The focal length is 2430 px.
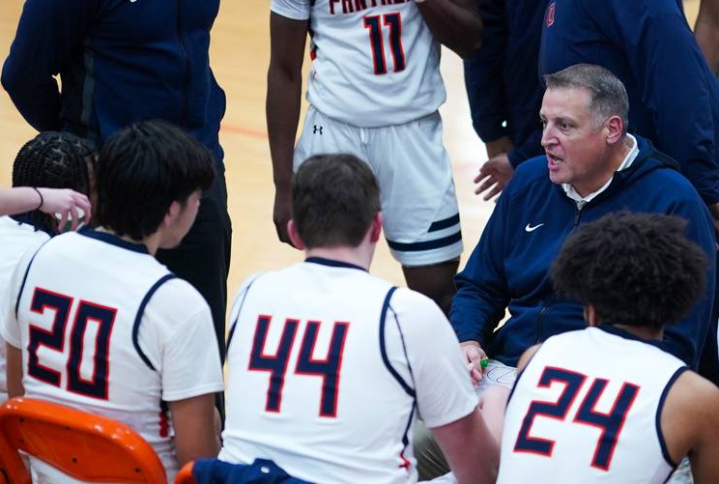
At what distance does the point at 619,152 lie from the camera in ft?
23.1

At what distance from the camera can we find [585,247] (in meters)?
5.29

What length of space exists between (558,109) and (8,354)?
1907 millimetres

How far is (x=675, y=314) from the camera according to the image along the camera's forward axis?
5176 mm

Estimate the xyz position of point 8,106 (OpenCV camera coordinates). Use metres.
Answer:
(-2.33, -0.90, 16.16)

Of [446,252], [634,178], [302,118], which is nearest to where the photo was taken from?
[634,178]

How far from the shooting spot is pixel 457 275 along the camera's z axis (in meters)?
7.69

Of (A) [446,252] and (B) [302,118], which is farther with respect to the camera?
(B) [302,118]

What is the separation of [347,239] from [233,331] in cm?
36

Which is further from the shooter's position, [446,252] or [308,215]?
[446,252]

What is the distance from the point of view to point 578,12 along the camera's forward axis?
8.00 metres

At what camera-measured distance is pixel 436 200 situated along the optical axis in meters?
9.12

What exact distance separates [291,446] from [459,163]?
9.86 metres

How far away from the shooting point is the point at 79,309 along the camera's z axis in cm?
551

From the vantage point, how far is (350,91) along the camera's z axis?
8.98 meters

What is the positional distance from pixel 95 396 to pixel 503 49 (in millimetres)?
4145

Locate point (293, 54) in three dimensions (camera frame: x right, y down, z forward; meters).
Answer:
(-0.25, -0.70, 9.06)

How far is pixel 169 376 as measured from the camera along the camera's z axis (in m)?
5.47

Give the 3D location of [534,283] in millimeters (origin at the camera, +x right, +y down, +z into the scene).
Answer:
(516, 122, 7157)

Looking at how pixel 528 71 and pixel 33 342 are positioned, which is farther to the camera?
pixel 528 71

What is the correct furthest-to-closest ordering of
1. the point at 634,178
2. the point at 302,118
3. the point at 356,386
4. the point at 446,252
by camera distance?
the point at 302,118, the point at 446,252, the point at 634,178, the point at 356,386

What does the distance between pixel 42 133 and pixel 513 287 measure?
1.48m

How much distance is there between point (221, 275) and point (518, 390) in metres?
3.25
